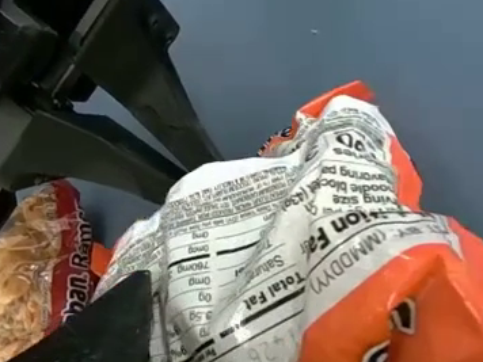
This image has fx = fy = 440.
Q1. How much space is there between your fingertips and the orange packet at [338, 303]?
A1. The orange packet at [338, 303] is 4.0 cm away.

